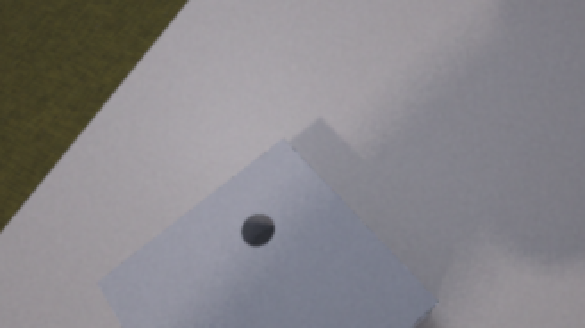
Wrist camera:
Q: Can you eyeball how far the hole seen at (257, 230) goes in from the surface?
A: 2.2 cm.
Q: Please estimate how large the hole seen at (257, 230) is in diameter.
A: 1.5 cm.
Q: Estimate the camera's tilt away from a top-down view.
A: 28°.
